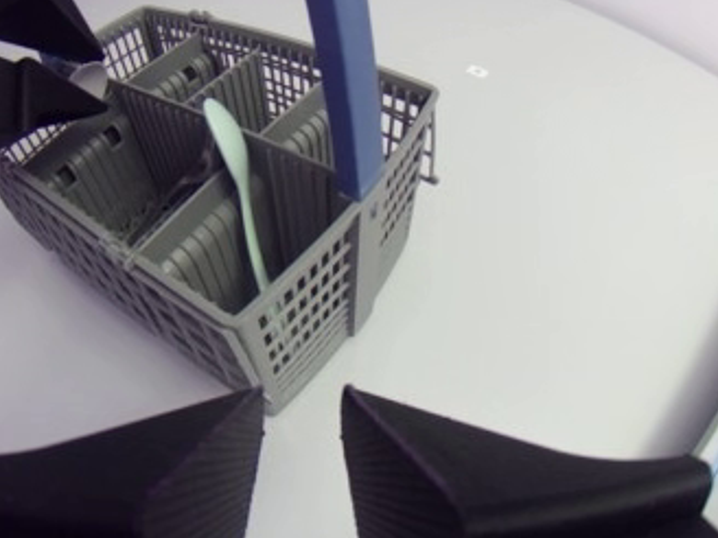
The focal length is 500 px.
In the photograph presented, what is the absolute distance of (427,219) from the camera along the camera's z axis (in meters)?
0.332

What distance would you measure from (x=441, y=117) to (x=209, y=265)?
0.848 feet

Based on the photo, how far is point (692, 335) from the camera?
284 millimetres

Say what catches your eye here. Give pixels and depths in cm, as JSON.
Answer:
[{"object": "pale green handle", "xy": [241, 195], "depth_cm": 20.4}]

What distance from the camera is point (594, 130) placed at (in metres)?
0.396

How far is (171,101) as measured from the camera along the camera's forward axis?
0.216 meters

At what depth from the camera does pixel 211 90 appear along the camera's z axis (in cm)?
24.0

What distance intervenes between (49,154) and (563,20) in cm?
56.1

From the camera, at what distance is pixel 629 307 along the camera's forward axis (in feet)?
0.974

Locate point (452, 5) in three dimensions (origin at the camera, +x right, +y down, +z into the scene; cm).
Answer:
(11.4, -30.5, 51.6)

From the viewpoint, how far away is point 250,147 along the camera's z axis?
8.06 inches

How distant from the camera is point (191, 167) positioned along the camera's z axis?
0.816ft

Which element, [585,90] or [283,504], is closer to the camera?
[283,504]

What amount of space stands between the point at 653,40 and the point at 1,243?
763 millimetres

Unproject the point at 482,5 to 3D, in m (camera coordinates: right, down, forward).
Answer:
(0.153, -0.310, 0.519)

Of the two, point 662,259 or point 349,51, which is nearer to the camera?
point 349,51

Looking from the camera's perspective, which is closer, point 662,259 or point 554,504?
point 554,504

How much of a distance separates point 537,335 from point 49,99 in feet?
0.923
